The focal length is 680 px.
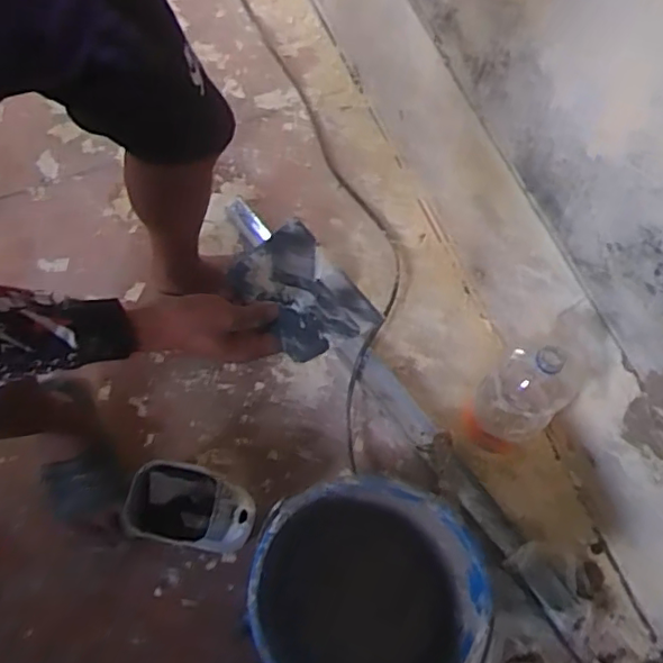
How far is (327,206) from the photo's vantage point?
3.953 feet

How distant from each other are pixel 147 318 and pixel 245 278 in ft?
0.38

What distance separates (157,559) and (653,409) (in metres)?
0.72

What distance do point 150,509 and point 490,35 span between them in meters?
0.76

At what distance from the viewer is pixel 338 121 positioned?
1.27 m

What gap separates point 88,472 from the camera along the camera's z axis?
0.98 m

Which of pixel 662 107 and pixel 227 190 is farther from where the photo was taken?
pixel 227 190

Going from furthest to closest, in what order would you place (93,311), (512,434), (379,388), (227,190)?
1. (227,190)
2. (379,388)
3. (512,434)
4. (93,311)

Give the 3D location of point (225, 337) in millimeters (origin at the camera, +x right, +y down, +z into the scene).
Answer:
(-97, 6, 618)

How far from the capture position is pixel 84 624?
40.60 inches

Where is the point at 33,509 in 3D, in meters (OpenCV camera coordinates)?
(-0.452, 0.270, 1.024)

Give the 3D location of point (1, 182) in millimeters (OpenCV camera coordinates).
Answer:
(-606, -274, 1243)

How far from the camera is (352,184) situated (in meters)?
1.22

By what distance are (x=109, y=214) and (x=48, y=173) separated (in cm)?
14.8

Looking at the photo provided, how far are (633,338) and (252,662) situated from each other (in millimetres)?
713

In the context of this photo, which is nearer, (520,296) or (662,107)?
(662,107)

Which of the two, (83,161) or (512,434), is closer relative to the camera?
(512,434)

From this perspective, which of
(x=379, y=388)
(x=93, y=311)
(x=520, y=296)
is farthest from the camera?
(x=379, y=388)

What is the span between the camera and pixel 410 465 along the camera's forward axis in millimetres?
1015

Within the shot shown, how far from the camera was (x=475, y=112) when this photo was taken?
915 millimetres

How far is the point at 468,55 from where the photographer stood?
885mm

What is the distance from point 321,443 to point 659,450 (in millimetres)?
483

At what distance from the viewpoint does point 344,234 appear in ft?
3.90
